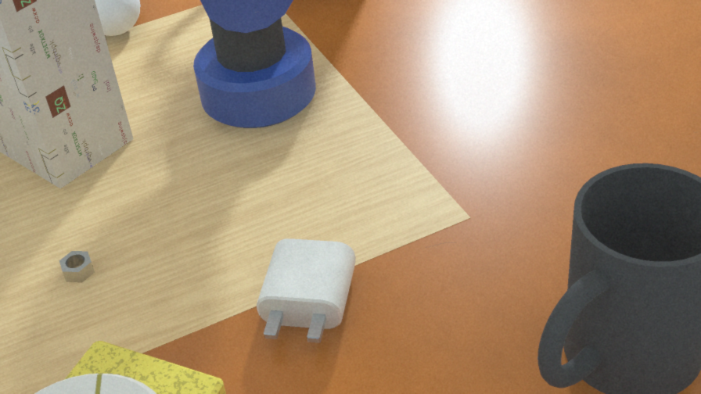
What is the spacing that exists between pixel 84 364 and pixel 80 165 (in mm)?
178

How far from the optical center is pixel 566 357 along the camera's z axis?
50.2 centimetres

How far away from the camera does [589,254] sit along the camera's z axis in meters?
0.441

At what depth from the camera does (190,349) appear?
0.526m

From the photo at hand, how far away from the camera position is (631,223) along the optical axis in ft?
1.613

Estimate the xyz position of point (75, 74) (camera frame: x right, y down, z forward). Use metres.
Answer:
(-0.160, -0.071, 0.605)

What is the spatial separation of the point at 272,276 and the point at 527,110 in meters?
0.215

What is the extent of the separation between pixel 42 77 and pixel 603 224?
31.9 centimetres

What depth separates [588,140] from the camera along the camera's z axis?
0.625 m

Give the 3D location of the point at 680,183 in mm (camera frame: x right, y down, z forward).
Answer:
(148, -6, 467)

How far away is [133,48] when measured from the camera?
2.442 ft

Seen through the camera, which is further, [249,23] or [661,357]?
[249,23]

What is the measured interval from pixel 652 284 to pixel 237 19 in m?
0.298

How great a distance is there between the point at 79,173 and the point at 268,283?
0.577 ft

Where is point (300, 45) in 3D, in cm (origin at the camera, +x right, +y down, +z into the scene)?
(-3.2, -9.7, 66.4)

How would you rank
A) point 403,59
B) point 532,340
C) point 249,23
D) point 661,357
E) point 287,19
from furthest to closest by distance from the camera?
1. point 287,19
2. point 403,59
3. point 249,23
4. point 532,340
5. point 661,357

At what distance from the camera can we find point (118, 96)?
0.638 m

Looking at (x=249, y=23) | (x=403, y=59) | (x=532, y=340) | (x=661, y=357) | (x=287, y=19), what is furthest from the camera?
(x=287, y=19)

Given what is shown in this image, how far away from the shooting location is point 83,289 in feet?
1.853

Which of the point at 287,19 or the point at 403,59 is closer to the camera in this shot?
the point at 403,59

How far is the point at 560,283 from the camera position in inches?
21.25

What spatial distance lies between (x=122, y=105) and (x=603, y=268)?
33.3 cm
